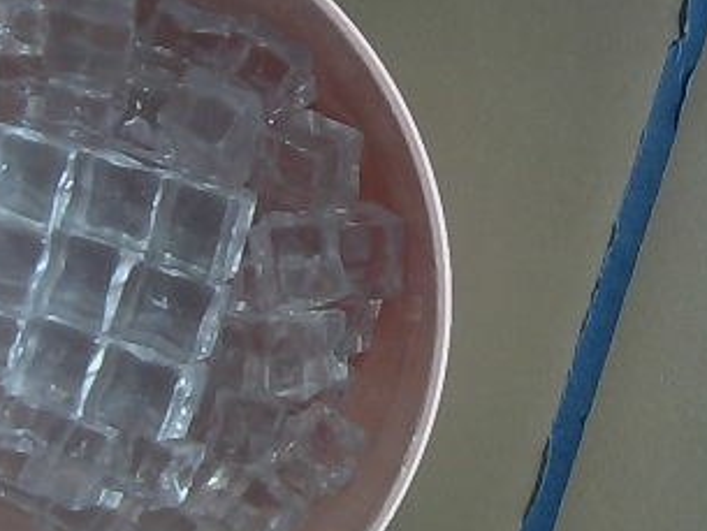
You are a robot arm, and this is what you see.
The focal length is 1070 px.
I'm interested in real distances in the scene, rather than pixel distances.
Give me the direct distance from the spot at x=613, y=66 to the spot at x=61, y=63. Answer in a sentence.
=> distance from the spot at x=613, y=66 to the spot at x=61, y=63 is roughly 164 millimetres
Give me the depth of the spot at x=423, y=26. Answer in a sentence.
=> The image puts the spot at x=423, y=26 at a depth of 341 millimetres.
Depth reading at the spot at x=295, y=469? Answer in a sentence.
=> Seen from the camera, the spot at x=295, y=469 lies at a depth of 305 millimetres.
